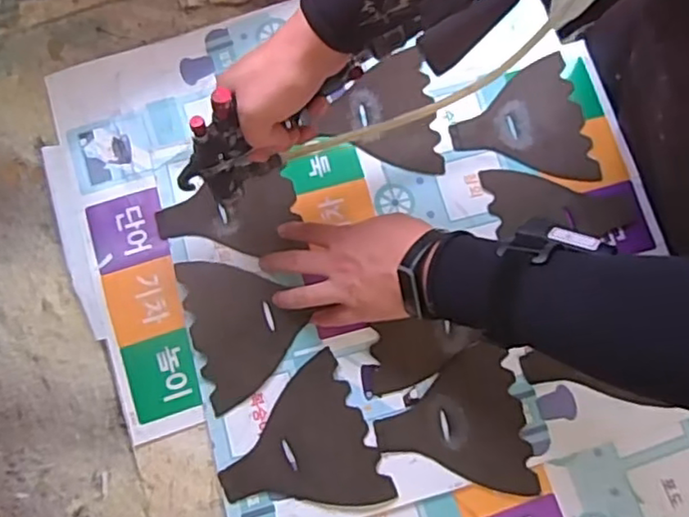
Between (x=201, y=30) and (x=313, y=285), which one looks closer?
(x=313, y=285)

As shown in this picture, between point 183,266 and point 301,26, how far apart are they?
9.85 inches

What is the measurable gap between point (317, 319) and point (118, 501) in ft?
0.757

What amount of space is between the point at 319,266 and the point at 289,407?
0.133 meters

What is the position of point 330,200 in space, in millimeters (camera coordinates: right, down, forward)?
(-15, -57, 614)

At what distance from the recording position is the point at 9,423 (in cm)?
56.0

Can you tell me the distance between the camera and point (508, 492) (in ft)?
1.913

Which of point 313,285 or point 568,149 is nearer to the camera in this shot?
point 313,285

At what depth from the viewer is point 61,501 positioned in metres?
0.546

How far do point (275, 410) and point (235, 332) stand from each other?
78 millimetres

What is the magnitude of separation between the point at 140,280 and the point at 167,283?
0.98 inches

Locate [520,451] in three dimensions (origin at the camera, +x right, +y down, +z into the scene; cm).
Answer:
(15.4, 17.0, 58.8)

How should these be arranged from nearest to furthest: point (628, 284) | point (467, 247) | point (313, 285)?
point (628, 284) < point (467, 247) < point (313, 285)

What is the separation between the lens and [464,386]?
59.1 centimetres

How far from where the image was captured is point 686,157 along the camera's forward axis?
1.409 feet

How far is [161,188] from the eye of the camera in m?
0.601

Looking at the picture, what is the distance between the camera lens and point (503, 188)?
2.062 feet

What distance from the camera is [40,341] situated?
22.61 inches

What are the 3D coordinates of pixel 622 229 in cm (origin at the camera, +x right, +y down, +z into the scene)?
(26.5, -3.0, 62.7)

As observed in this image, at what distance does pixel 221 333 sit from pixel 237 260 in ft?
0.231

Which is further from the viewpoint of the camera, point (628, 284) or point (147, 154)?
point (147, 154)

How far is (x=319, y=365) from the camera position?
58.1 cm

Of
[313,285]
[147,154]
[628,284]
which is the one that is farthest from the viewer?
[147,154]
